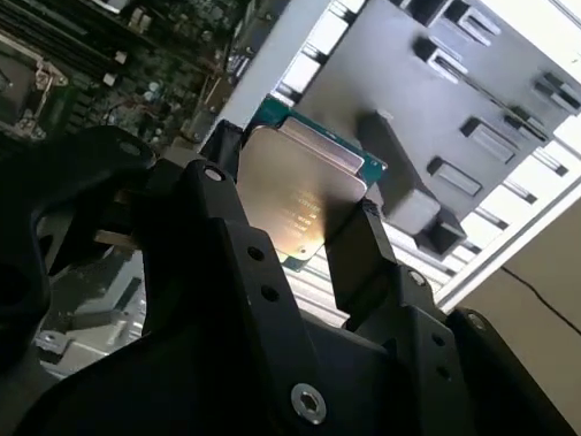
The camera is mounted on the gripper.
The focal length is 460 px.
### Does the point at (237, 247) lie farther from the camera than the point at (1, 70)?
no

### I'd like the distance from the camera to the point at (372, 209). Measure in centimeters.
14.9 cm

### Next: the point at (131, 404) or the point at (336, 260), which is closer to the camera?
the point at (131, 404)

